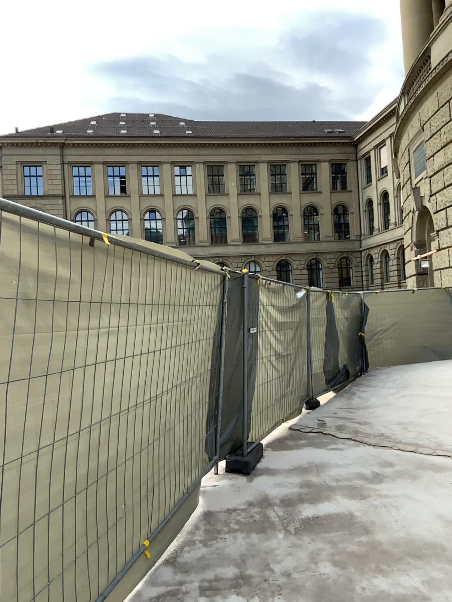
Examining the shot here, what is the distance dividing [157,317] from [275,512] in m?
1.83

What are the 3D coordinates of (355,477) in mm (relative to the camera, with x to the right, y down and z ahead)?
(1180, 1637, 4617)

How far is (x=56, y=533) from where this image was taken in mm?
2139

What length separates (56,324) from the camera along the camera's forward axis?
2100 mm

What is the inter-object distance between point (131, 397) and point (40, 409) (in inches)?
35.1

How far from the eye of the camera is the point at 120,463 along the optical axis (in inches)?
108

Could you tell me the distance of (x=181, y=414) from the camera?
385cm

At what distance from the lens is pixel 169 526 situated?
3523 mm

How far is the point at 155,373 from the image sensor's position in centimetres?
322

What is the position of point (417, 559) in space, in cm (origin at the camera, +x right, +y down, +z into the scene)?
(116, 160, 308)

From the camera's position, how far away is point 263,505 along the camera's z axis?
3979 millimetres

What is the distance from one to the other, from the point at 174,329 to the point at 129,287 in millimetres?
879

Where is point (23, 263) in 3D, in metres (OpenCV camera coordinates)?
(-0.78, -0.14, 1.92)

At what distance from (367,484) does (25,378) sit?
348 centimetres

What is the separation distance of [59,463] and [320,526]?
219 cm

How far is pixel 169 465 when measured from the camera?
141 inches

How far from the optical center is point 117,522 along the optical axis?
108 inches
